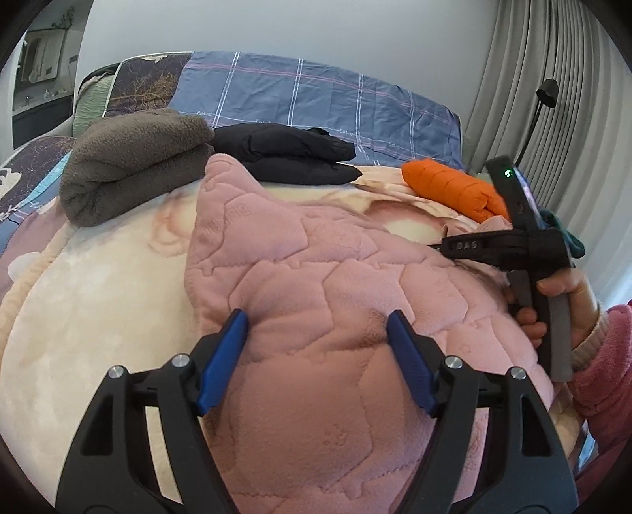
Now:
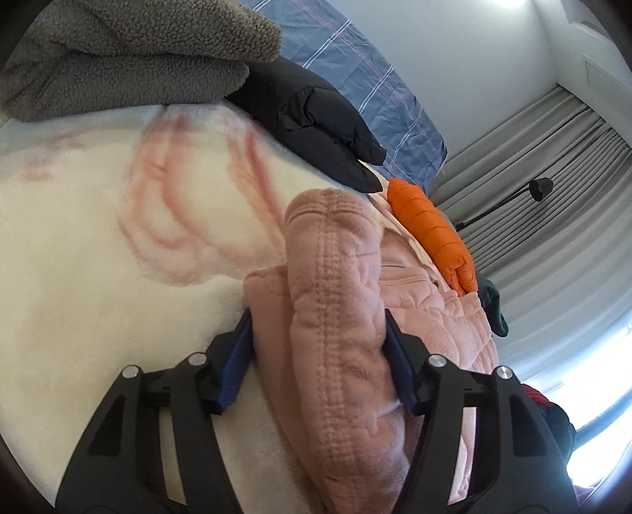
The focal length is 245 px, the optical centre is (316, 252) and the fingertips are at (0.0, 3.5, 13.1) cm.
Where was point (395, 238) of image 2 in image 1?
[390, 205]
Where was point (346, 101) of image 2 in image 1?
[284, 128]
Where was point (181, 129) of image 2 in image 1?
[179, 198]
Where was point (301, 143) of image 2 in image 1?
[258, 172]
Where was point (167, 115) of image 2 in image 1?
[171, 195]
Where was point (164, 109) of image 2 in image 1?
[169, 193]
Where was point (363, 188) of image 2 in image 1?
[338, 181]
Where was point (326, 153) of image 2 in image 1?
[283, 169]
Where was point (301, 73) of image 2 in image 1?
[242, 129]
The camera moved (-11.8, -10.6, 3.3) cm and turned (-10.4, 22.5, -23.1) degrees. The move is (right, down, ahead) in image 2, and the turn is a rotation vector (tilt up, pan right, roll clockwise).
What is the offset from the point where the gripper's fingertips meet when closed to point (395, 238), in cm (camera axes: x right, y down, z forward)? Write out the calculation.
Match in image 1: (390, 205)
Lens distortion: small
Without the rotation = (390, 205) rotated by (10.4, -22.5, 23.1) degrees = (316, 175)
Disparity in x = 316 − 395 = -79 px
Pixels from centre = 316 − 316 = 0 px
Depth = (focal length × move right − pixels from centre × move ahead) ÷ disparity = (245 × (-11.8) − 0 × 3.3) ÷ (-79) = (-2891 − 0) ÷ (-79) = -2891 ÷ (-79) = 36.6 cm
Right of the camera ≈ 12.3 cm
Down from the camera ≈ -2.2 cm
From the fingertips = (right, down, depth) − fingertips = (12.3, -2.2, 36.6) − (0.0, 3.5, 13.1) = (12.3, -5.7, 23.5) cm
Is that point where the fingertips would close? no
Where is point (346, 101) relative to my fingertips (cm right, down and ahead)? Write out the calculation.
Match in image 1: (284, 128)
Lens distortion: large, but it mostly cancels out here
Without the rotation = (284, 128) rotated by (10.4, -22.5, 23.1) degrees = (245, 24)
Disparity in x = 245 − 346 = -101 px
Pixels from centre = 245 − 316 = -71 px
Depth = (focal length × move right − pixels from centre × move ahead) ÷ disparity = (245 × (-11.8) − (-71) × 3.3) ÷ (-101) = (-2891 − (-234.3)) ÷ (-101) = -2656.7 ÷ (-101) = 26.3 cm
Right of the camera ≈ 3.8 cm
Down from the camera ≈ -18.9 cm
From the fingertips = (right, down, depth) − fingertips = (3.8, -18.9, 26.3) − (0.0, 3.5, 13.1) = (3.8, -22.4, 13.2) cm
Is that point where the fingertips would close? no
